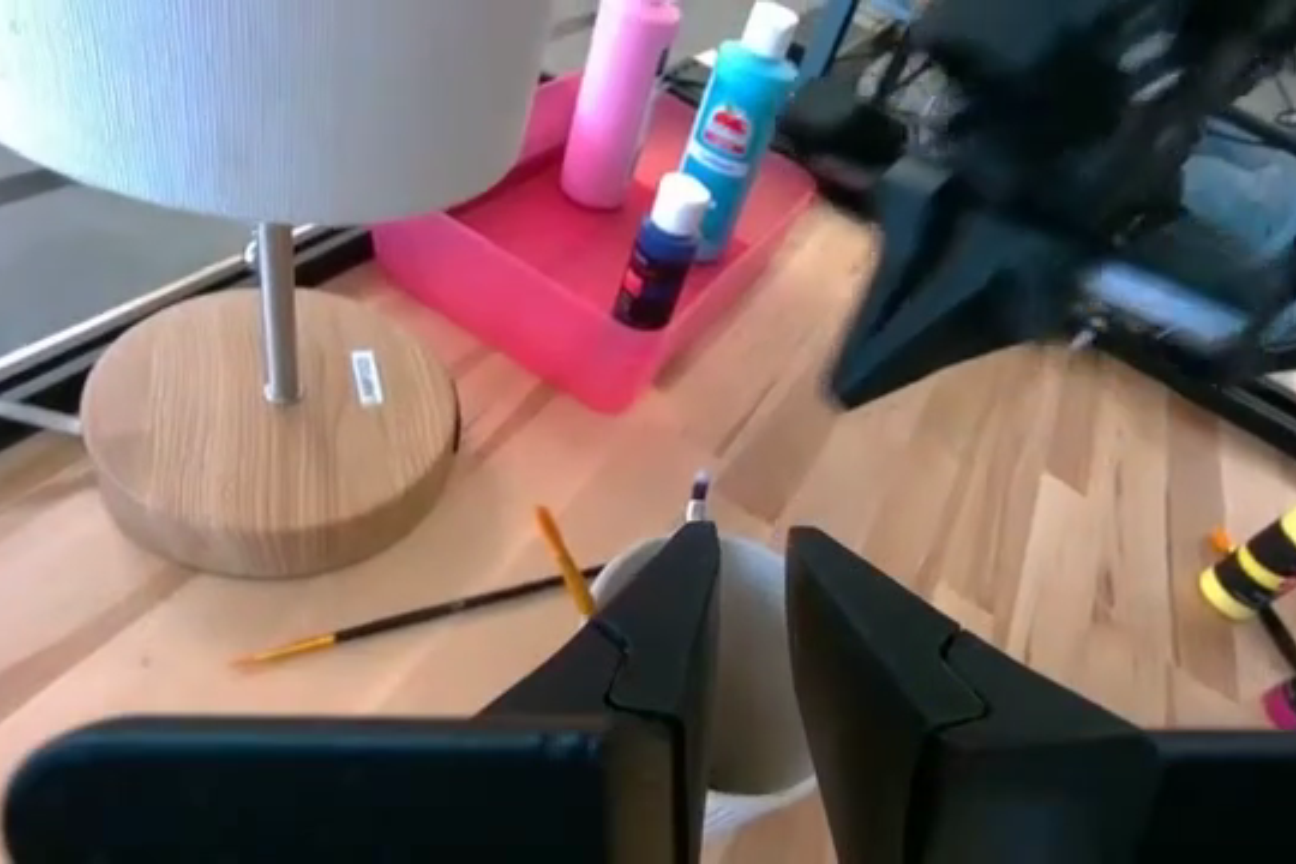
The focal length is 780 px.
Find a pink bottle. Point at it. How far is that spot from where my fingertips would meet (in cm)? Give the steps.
Where the fingertips would meet: at (756, 574), depth ≈ 11.0 cm
Pink bottle: at (608, 75), depth ≈ 49.7 cm
Ahead = object depth - fingertip depth = 49.7 - 11.0 = 38.7 cm
Right of the fingertips ≈ -5.9 cm
Down from the fingertips ≈ -25.2 cm
Straight-line distance = √(ahead² + right² + down²) = √(38.7² + (-5.9)² + (-25.2)²) = 46.6 cm
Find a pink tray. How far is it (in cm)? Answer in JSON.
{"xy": [512, 262], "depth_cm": 38.2}
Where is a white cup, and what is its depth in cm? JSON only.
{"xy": [762, 697], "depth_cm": 26.0}
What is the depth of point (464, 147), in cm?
20.6
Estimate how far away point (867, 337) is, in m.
0.267
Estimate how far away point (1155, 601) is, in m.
0.458
